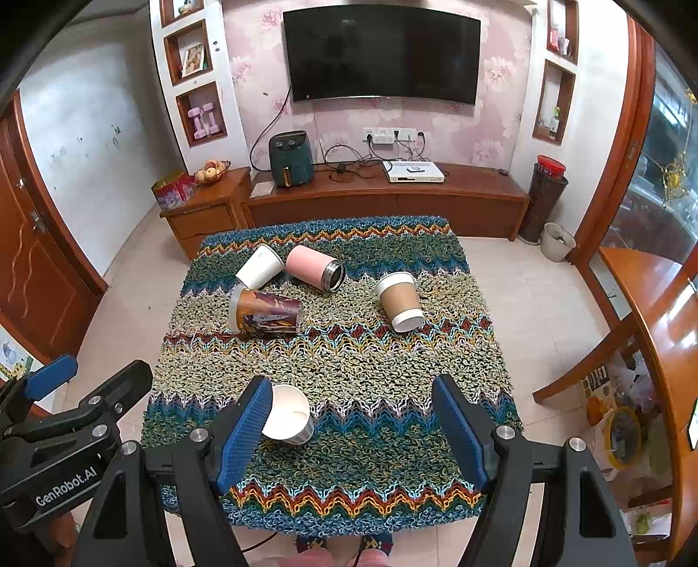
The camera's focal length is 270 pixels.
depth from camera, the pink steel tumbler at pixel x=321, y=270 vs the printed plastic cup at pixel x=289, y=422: farther
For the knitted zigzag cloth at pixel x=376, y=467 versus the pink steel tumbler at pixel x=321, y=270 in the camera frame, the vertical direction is down.
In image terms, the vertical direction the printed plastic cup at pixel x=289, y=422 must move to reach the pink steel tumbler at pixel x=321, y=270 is up.
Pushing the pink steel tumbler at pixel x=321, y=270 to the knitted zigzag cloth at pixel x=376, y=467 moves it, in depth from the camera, closer
